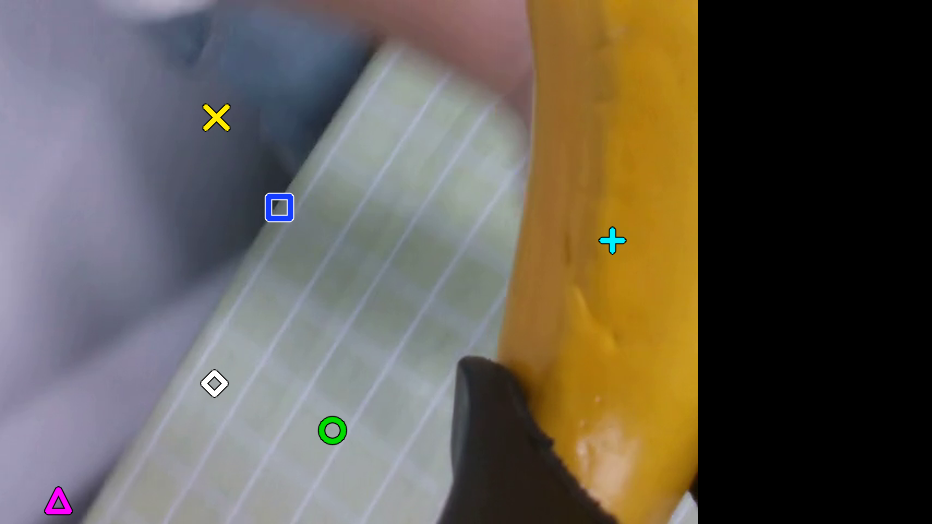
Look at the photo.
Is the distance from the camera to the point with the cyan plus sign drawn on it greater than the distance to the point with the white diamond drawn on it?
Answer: no
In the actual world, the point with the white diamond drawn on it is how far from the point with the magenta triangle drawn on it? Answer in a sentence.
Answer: The 3D distance between the point with the white diamond drawn on it and the point with the magenta triangle drawn on it comes to 189 mm.
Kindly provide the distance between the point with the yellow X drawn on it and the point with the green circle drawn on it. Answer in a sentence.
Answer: A string stretched from the point with the yellow X drawn on it to the point with the green circle drawn on it would measure 260 mm.
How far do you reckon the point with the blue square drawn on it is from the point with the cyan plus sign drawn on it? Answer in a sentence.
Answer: Going straight from the point with the blue square drawn on it to the point with the cyan plus sign drawn on it covers 415 mm.
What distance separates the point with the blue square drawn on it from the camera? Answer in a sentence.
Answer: From the viewpoint of this photo, the point with the blue square drawn on it is 494 mm away.
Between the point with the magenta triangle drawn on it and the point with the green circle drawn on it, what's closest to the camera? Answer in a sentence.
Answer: In the comparison between the point with the magenta triangle drawn on it and the point with the green circle drawn on it, the closer to the camera is the point with the green circle drawn on it.
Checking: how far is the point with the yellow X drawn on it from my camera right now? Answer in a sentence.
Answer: Relative to the camera, the point with the yellow X drawn on it sits at a depth of 527 mm.
